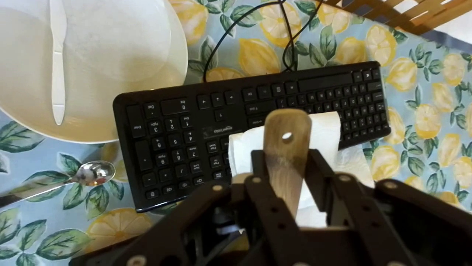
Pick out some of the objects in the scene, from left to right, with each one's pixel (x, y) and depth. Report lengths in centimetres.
1. white plate: [25, 48], 29.4 cm
2. white plastic knife: [58, 19], 30.5 cm
3. metal spoon: [93, 173], 31.0 cm
4. black keyboard: [174, 141], 31.9 cm
5. white paper napkin: [325, 132], 39.3 cm

